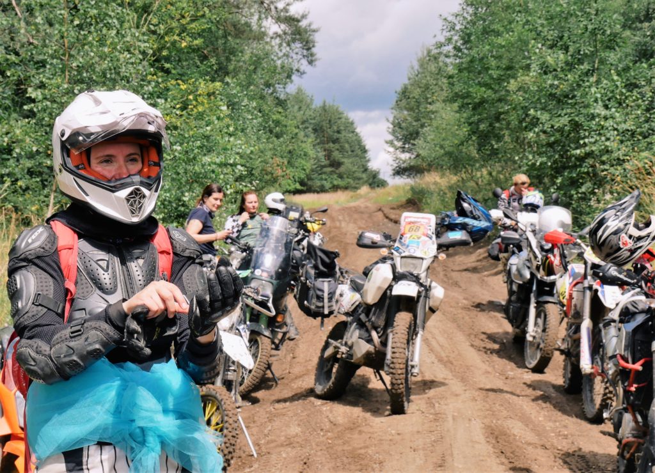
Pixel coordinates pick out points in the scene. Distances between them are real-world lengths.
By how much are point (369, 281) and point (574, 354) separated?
235 centimetres

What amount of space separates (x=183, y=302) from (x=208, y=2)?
78.9 ft

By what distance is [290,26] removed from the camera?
34062 mm

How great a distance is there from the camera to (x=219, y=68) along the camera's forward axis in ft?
99.9

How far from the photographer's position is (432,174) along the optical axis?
109 feet

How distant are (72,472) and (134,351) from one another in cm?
41

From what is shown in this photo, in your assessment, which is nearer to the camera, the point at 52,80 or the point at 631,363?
the point at 631,363

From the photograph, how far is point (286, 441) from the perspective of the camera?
6145mm

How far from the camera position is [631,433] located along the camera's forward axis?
14.5 feet

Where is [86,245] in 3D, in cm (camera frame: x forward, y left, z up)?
(226, 83, -3)

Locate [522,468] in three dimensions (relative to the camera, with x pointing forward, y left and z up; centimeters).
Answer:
(518, -153, -183)

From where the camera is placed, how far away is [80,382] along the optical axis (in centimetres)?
206

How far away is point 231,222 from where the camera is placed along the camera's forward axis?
8883mm

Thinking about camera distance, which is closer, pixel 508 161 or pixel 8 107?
pixel 8 107

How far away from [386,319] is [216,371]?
459 centimetres

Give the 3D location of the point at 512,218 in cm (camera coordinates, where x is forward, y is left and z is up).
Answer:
(898, -252, 25)

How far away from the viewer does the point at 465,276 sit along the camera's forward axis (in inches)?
625

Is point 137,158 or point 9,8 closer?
point 137,158

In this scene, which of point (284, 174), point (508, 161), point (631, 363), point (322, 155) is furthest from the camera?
point (322, 155)

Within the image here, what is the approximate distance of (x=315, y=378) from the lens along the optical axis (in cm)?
789

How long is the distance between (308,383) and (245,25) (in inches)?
1073

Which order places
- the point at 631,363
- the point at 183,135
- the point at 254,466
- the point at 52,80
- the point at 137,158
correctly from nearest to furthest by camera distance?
the point at 137,158
the point at 631,363
the point at 254,466
the point at 52,80
the point at 183,135

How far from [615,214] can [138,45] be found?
982 cm
